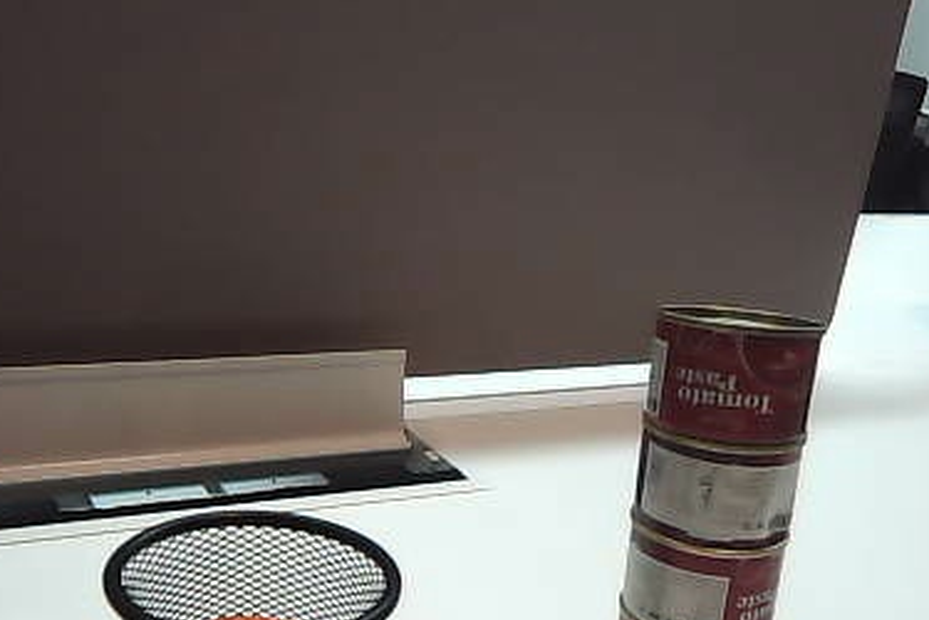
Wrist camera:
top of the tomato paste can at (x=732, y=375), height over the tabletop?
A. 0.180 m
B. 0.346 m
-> A.
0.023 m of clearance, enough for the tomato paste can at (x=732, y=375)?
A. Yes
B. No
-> B.
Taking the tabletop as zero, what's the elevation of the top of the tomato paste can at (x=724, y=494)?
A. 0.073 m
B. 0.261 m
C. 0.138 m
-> C.
